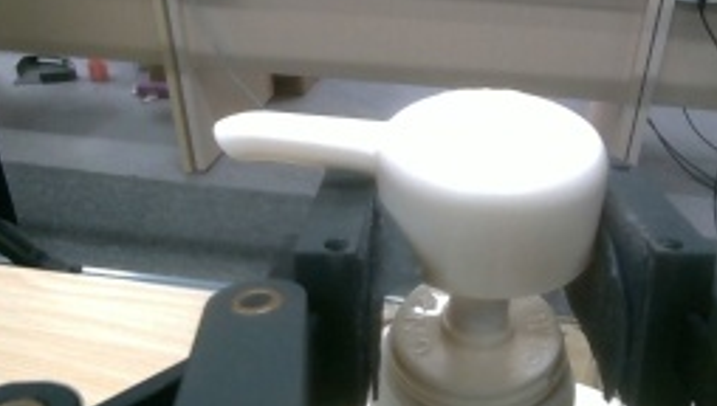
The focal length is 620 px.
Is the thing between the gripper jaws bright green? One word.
No

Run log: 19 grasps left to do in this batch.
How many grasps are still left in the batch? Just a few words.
19 grasps

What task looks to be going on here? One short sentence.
The gripper seems to be grasping a pump bottle by its head.

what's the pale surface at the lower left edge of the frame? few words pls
A light wood-grain tabletop

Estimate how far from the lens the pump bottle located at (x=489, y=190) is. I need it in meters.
0.08

